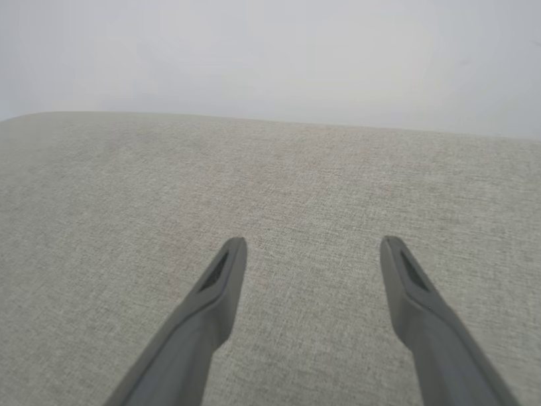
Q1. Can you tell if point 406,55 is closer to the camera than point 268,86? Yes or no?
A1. yes

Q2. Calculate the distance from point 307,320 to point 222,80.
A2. Close to 41.7cm.

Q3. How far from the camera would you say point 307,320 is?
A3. Maybe 14.8cm.

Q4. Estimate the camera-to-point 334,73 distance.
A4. 40.5cm, roughly.

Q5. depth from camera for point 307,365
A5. Around 13.4cm.

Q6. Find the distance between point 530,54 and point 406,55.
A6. Approximately 12.6cm.

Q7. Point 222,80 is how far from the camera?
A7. Close to 48.3cm.

